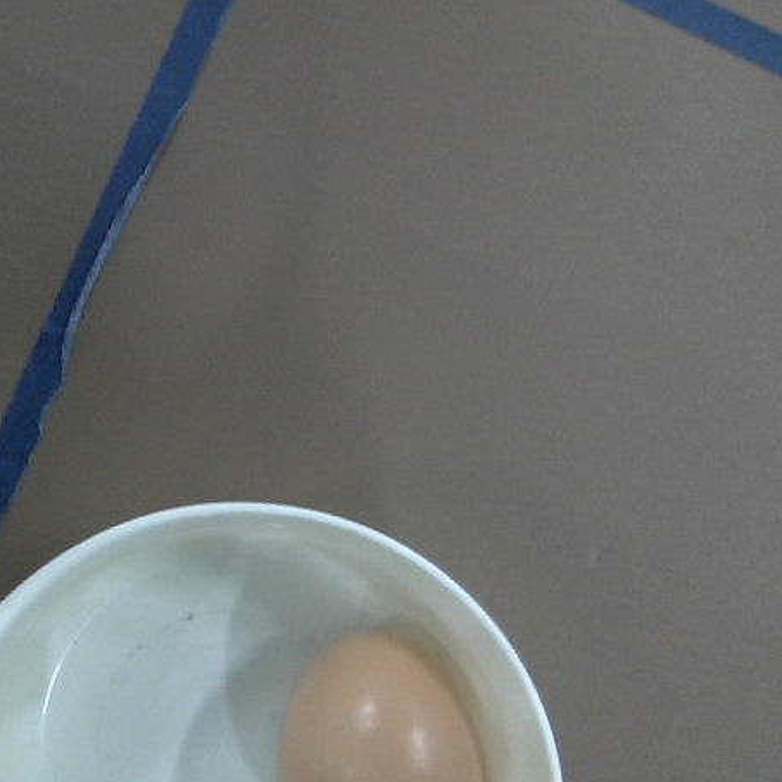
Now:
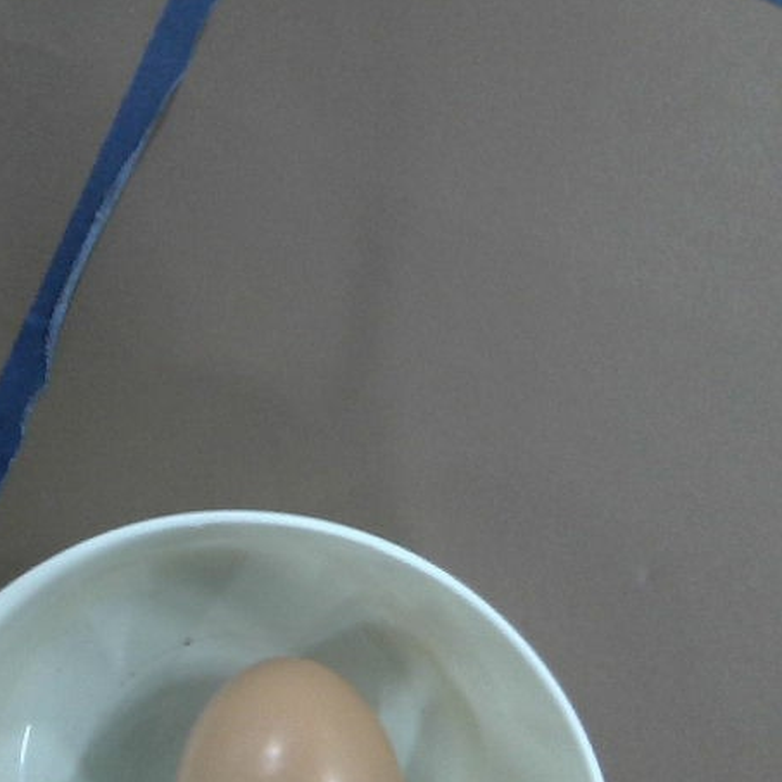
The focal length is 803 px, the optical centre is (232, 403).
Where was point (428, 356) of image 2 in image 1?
[406, 362]
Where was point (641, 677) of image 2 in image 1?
[591, 647]
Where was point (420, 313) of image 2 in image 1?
[398, 323]
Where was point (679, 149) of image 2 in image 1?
[630, 177]
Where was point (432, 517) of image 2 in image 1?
[408, 505]
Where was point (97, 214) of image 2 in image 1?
[108, 232]
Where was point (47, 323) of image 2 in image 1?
[63, 331]
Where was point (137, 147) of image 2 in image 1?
[144, 171]
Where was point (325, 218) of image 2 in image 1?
[314, 237]
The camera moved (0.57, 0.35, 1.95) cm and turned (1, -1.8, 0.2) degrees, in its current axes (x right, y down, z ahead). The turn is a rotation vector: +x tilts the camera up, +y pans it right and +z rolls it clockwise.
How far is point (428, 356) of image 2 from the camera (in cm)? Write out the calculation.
Match in image 1: (406, 362)
Lens distortion: small
Corrected for the turn = (406, 362) rotated by (-1, 1.8, -0.2) degrees = (432, 375)
Parallax in y = 375 - 356 = 19 px
Pixels from centre = 375 - 403 = -28 px
Depth = (focal length × move down - pixels from centre × move ahead) / parallax = (803 × 0.35 - (-28) × 1.95) / 19 = (281.05 - (-54.6)) / 19 = 335.65 / 19 = 17.7 cm
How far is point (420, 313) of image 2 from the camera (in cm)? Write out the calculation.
Match in image 1: (398, 323)
Lens distortion: small
Corrected for the turn = (398, 323) rotated by (-1, 1.8, -0.2) degrees = (424, 336)
Parallax in y = 336 - 313 = 23 px
Pixels from centre = 336 - 403 = -67 px
Depth = (focal length × move down - pixels from centre × move ahead) / parallax = (803 × 0.35 - (-67) × 1.95) / 23 = (281.05 - (-130.65)) / 23 = 411.7 / 23 = 17.9 cm
